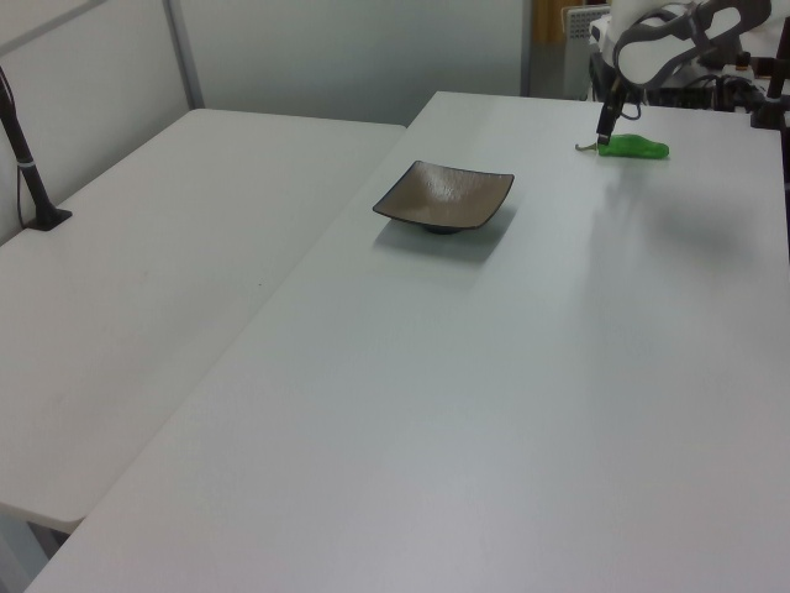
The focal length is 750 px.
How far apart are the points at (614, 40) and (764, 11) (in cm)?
30.7
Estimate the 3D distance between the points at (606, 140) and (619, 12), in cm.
26.2
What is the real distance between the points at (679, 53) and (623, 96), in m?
0.276
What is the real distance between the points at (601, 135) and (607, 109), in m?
0.075
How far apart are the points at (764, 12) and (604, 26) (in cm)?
35.9
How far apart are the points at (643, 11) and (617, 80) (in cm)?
14.9
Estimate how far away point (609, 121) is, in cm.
137.7
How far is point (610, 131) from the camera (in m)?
1.391
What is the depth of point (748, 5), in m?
1.007
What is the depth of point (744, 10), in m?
1.013
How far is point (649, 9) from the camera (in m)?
1.207
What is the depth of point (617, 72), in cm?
133.0
